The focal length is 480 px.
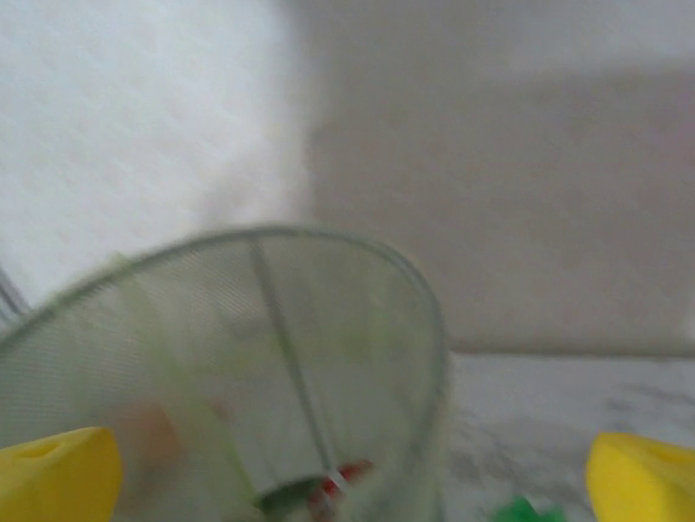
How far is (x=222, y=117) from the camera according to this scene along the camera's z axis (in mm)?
483

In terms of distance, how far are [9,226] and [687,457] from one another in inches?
31.32

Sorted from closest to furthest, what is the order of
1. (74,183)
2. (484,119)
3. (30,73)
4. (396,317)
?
(396,317), (484,119), (30,73), (74,183)

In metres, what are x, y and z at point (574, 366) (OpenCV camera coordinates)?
(0.255, 0.118, 0.524)

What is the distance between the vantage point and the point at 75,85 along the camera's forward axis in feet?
1.650

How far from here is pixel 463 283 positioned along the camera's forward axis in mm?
532

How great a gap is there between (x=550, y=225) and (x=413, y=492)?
374mm

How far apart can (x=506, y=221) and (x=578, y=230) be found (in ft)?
0.227

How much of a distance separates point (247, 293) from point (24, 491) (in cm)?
28.7

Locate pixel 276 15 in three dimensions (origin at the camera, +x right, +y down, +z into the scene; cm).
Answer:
(-6.1, -21.2, 41.3)

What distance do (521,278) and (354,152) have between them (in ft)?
0.737

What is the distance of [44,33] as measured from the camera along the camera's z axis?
47.6 cm

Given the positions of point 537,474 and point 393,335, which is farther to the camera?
point 537,474

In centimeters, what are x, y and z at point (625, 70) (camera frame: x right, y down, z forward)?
(22.2, -15.1, 37.7)

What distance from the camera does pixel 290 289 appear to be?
346 mm

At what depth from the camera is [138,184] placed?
561mm

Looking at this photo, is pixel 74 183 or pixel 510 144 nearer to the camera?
pixel 510 144

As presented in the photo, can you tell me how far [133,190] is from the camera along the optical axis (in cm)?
56.8

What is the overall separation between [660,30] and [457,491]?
16.35 inches

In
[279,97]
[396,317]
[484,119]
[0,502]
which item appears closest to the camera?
[0,502]

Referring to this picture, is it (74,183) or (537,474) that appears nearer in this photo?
(537,474)

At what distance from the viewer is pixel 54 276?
0.702 metres

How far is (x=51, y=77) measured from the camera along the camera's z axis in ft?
1.659
